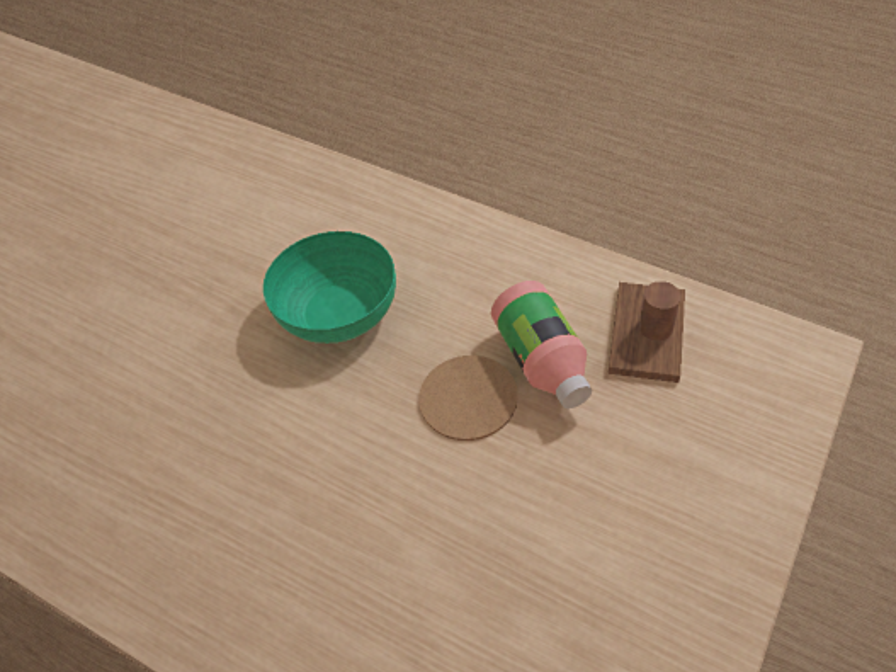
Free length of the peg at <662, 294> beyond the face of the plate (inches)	1.9 inches
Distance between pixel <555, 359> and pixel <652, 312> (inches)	4.2 inches
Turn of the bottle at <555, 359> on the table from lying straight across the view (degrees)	68°
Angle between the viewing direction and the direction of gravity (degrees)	38°
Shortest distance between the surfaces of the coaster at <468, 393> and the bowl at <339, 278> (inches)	2.8 inches
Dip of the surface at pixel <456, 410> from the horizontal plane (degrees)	0°
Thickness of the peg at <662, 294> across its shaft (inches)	1.3 inches
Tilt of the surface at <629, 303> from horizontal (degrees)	0°
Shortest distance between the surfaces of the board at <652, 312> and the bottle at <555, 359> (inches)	1.0 inches
